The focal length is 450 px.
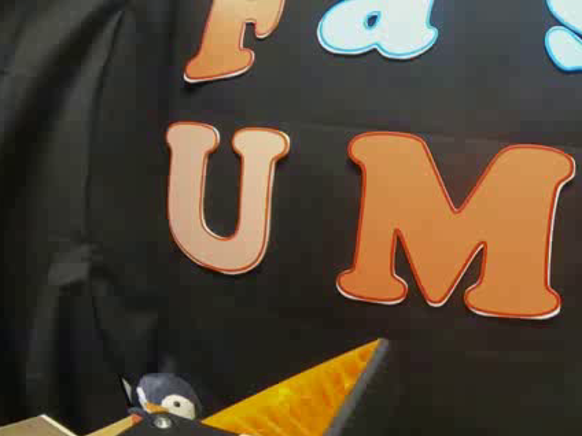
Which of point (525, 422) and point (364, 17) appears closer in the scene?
point (525, 422)

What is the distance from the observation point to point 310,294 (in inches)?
30.88

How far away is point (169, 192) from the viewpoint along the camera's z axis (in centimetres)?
96.4

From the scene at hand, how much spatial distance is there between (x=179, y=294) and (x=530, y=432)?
2.423 ft

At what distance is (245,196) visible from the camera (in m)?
0.85

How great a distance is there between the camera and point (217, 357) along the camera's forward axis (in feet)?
2.99

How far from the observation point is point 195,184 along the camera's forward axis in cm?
91.9

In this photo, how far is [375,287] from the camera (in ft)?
2.37

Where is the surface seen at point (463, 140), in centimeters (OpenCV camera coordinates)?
(26.9, -14.1, 66.3)

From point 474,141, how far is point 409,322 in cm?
35.3

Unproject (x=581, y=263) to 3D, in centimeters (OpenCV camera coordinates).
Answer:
(42.6, 9.3, 57.5)

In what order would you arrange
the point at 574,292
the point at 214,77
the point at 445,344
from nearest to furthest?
the point at 574,292
the point at 445,344
the point at 214,77

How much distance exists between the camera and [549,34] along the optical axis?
599mm

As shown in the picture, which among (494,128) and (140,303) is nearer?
(494,128)

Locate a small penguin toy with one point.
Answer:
(165, 395)

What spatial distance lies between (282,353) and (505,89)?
26.31 inches

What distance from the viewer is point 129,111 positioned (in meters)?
1.06

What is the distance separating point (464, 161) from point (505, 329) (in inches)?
12.47
